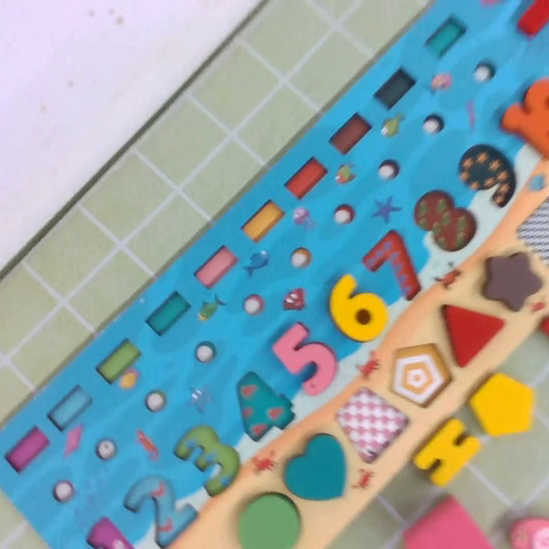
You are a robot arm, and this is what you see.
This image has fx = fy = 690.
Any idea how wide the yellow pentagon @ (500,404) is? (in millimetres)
37 millimetres
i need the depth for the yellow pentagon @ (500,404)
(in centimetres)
40 centimetres
